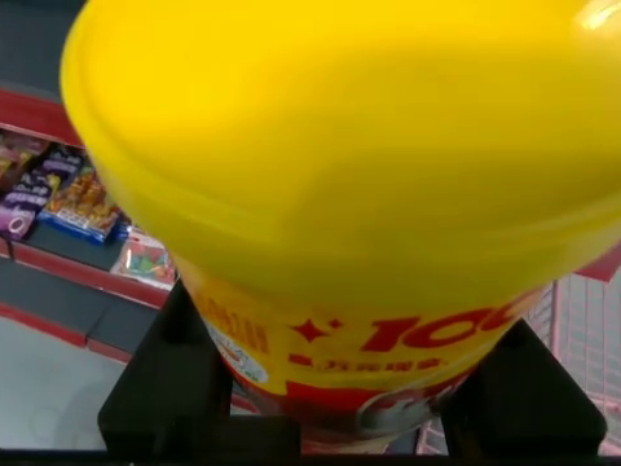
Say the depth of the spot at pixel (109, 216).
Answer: 79.1 centimetres
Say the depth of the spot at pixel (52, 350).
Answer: 115.6 centimetres
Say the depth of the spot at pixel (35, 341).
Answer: 117.0 centimetres
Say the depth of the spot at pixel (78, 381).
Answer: 111.5 centimetres
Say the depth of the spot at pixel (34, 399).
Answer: 110.0 centimetres
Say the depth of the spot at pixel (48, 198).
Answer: 83.1 centimetres
